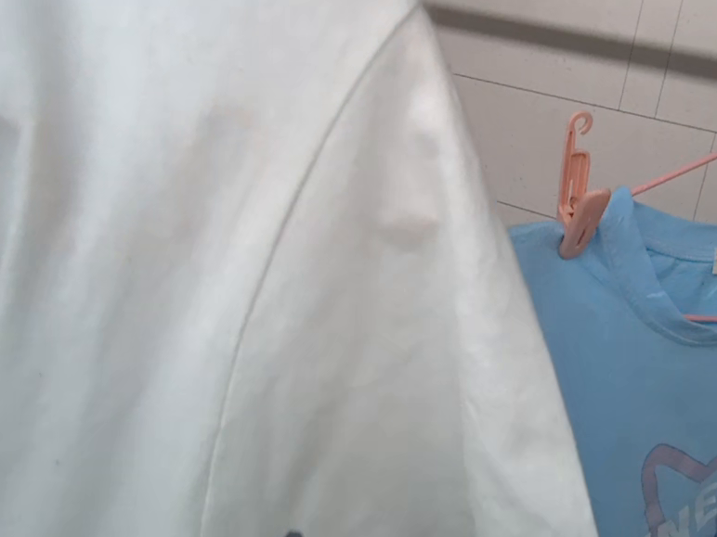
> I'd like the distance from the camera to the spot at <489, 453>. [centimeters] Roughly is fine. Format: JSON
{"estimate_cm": 22}
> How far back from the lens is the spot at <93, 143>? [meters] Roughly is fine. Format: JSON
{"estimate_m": 0.19}
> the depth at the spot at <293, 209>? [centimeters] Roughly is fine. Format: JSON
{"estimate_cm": 19}
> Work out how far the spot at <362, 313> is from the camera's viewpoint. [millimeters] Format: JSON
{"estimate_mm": 219}
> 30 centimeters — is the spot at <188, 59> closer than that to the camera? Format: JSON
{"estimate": true}
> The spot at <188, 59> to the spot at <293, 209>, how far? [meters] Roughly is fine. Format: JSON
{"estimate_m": 0.05}
